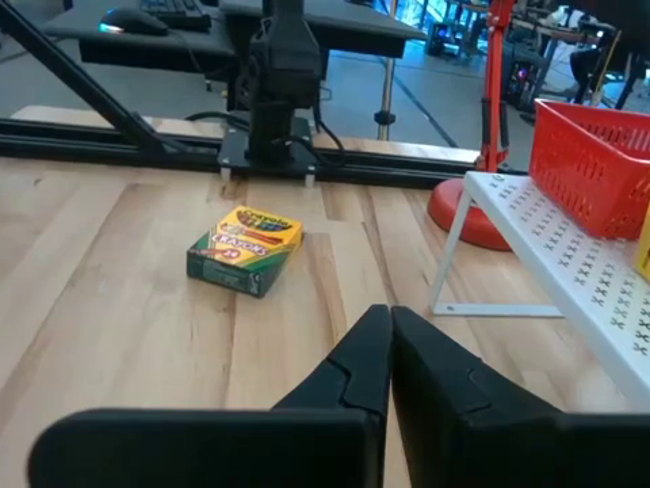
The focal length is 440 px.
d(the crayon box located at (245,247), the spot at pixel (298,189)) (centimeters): 19
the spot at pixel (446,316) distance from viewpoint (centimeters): 40
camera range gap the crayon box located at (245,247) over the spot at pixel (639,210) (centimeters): 16
